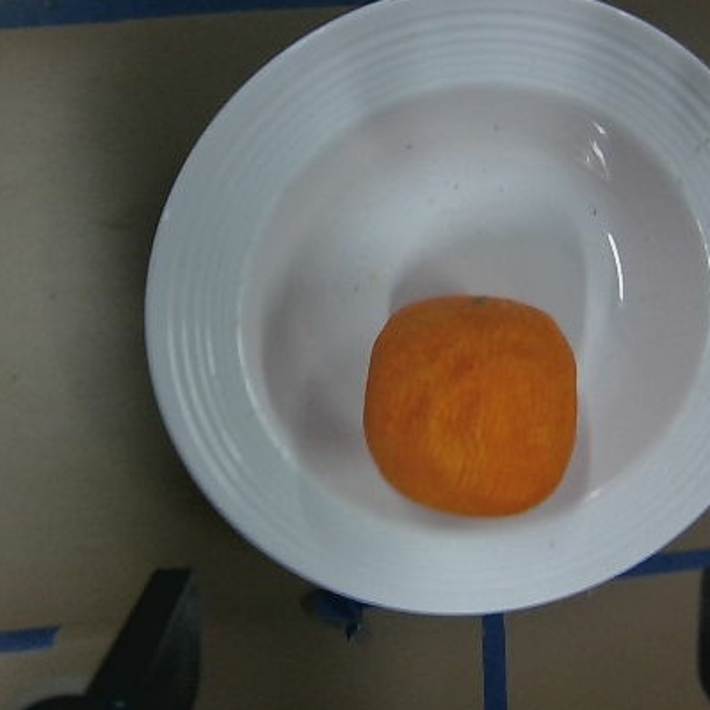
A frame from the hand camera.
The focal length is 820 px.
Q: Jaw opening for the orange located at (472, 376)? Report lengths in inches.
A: About 2.8 in.
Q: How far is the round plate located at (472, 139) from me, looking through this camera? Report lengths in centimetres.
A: About 29.8 cm.
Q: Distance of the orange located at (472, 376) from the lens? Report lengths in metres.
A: About 0.266 m.
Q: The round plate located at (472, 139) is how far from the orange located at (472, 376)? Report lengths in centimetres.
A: About 8.9 cm.
